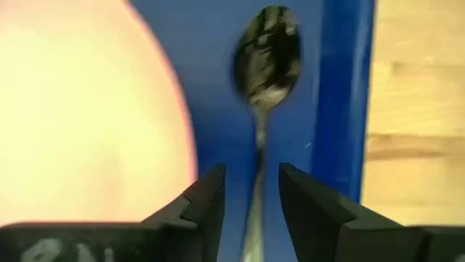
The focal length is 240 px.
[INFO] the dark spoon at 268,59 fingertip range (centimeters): 5.7
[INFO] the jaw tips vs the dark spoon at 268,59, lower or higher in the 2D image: lower
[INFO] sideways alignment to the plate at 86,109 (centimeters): 8.9 left
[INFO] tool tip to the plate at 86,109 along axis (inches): 1.0
